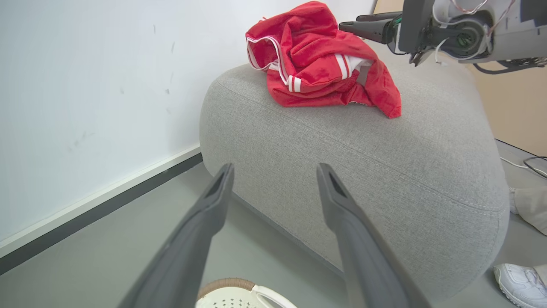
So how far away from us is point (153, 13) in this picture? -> I'd estimate 14.7 inches.
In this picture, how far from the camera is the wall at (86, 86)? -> Close to 13.5 inches.
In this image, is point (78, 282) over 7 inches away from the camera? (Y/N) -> Y
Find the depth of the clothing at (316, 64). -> Somewhere near 11.5 inches.
